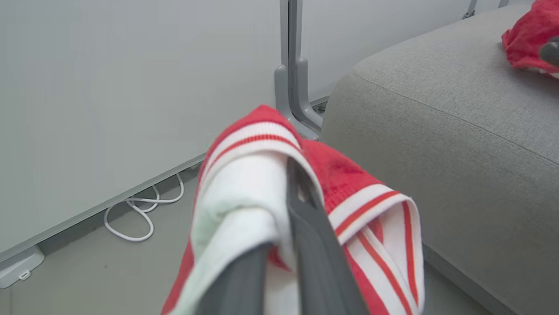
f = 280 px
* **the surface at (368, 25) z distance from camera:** 35 in
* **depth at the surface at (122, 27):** 19 in
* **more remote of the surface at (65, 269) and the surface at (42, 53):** The surface at (65, 269)
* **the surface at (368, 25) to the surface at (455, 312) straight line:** 32 in
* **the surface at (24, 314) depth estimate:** 21 in
